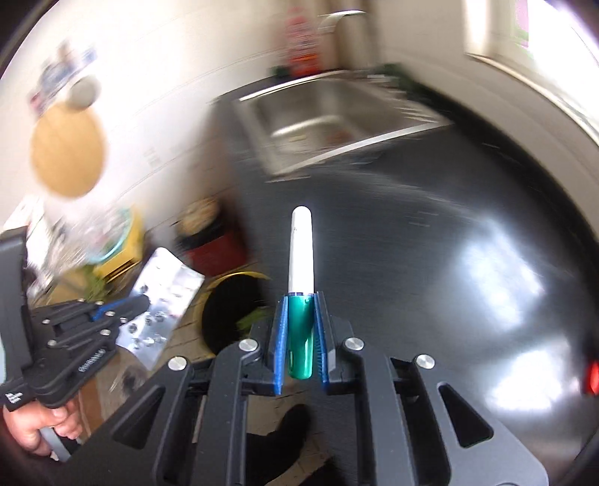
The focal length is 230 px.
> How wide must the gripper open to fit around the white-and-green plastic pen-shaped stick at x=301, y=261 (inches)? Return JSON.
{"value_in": 0.5}
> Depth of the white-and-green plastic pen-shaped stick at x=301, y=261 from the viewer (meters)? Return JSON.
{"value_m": 0.124}
